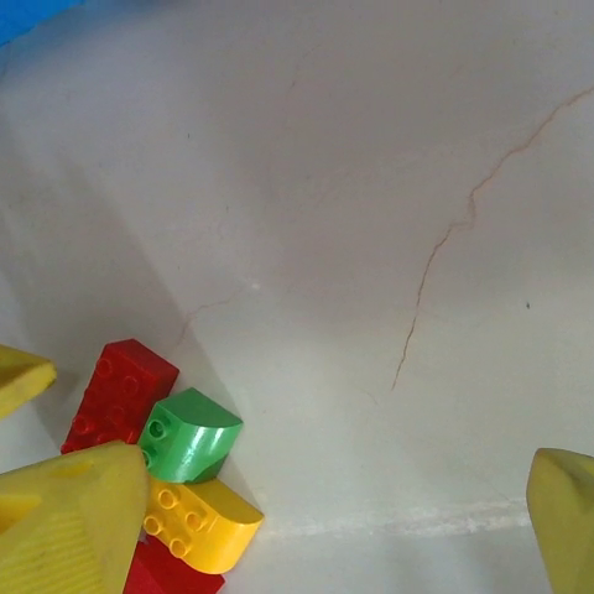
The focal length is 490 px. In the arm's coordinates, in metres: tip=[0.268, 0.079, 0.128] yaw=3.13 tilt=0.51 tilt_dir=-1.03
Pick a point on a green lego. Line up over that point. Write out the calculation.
Green lego: pixel (189, 433)
Going straight down, the gripper lands at: (414, 366)
Offset right in the image ≈ -0.095 m
Offset up in the image ≈ -0.032 m
Image right, in the arm's axes = (cos(yaw), sin(yaw)) = (cos(3.13), sin(3.13)) = (-1.000, 0.012)
Image up, in the arm's axes = (-sin(yaw), cos(yaw)) = (-0.012, -1.000)
Move = offset right × image right + offset up × image up = -0.095 × (-1.000, 0.012) + (-0.032) × (-0.012, -1.000) = (0.095, 0.031) m
Goal = tip + move = (0.268, 0.079) + (0.095, 0.031) = (0.363, 0.110) m
Distance to move = √(0.095² + 0.031²) = 0.100 m
Lined up to begin with (within 0.02 m)? 0.100 ≥ 0.02, so no
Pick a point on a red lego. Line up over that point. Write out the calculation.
Red lego: pixel (131, 378)
Going straight down, the gripper lands at: (414, 366)
Offset right in the image ≈ -0.126 m
Offset up in the image ≈ -0.010 m
Image right, in the arm's axes = (cos(yaw), sin(yaw)) = (cos(3.13), sin(3.13)) = (-1.000, 0.012)
Image up, in the arm's axes = (-sin(yaw), cos(yaw)) = (-0.012, -1.000)
Move = offset right × image right + offset up × image up = -0.126 × (-1.000, 0.012) + (-0.010) × (-0.012, -1.000) = (0.126, 0.008) m
Goal = tip + move = (0.268, 0.079) + (0.126, 0.008) = (0.394, 0.087) m
Distance to move = √(0.126² + 0.008²) = 0.126 m
Lined up to begin with (within 0.02 m)? 0.126 ≥ 0.02, so no
